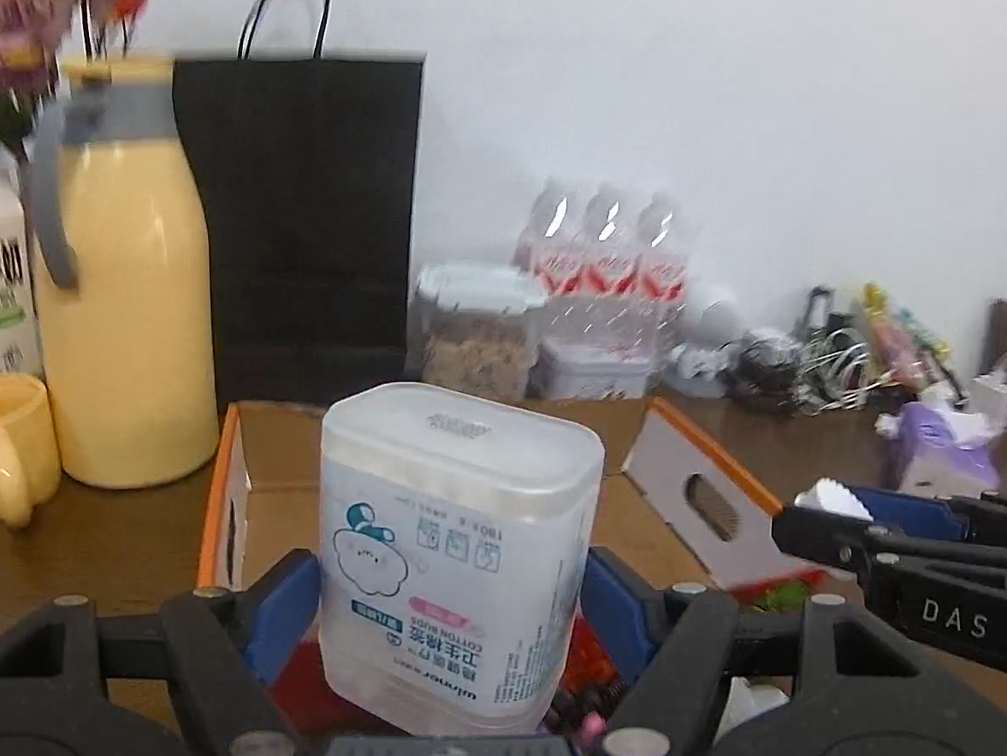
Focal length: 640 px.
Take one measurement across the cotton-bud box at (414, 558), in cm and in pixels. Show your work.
True size ≈ 5.7 cm
Edge pixels: (320, 541), (580, 590)
Size in the image = sqrt((580 - 320)^2 + (590 - 541)^2) = 265 px
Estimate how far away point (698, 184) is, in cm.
69.4
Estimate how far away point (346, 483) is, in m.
0.130
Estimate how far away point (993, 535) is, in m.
0.171
